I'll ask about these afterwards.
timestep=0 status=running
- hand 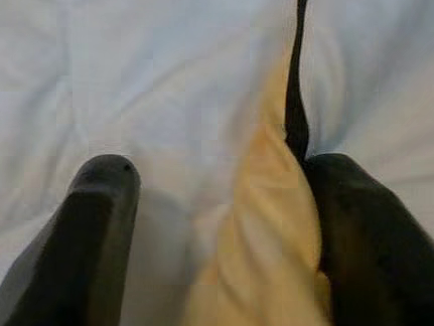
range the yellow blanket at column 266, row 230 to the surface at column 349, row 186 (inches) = 0.7
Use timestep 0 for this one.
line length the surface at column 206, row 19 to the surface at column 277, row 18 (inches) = 1.0
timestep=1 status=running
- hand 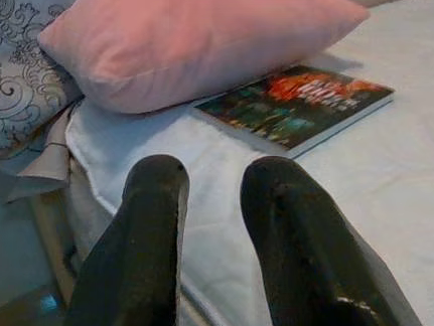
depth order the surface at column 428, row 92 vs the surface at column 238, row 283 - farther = surface at column 428, row 92
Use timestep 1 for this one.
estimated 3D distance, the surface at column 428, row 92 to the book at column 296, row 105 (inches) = 6.6
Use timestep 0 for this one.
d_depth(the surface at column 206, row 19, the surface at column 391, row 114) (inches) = 1.0
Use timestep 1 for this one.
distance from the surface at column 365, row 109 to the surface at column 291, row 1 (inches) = 6.5
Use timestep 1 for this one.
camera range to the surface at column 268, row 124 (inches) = 17.0
